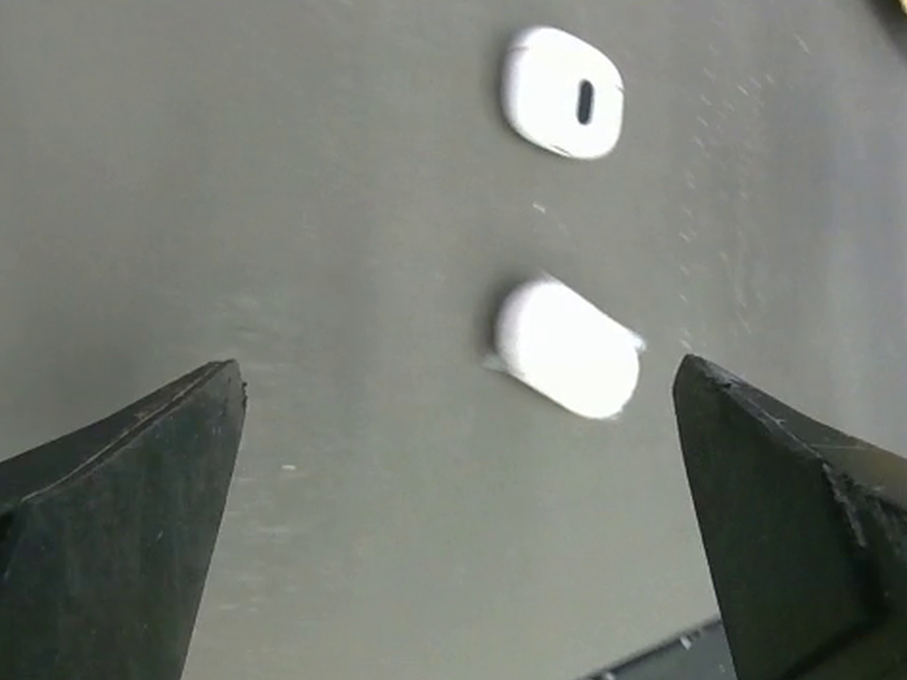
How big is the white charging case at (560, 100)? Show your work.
Real size ≈ 4.5 cm
Opposite edges: (541, 147), (585, 43)
Apparent size = √((585 - 541)² + (147 - 43)²) = 113 px
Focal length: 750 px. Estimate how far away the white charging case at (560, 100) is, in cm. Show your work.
Depth = focal length · real size / apparent size = 750 · 4.5 / 113 = 29.9 cm
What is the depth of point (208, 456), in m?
0.131
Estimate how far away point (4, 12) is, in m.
0.188
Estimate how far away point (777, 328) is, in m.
0.410
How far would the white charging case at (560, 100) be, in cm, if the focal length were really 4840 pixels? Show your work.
Depth = focal length · real size / apparent size = 4840 · 4.5 / 113 = 192.7 cm
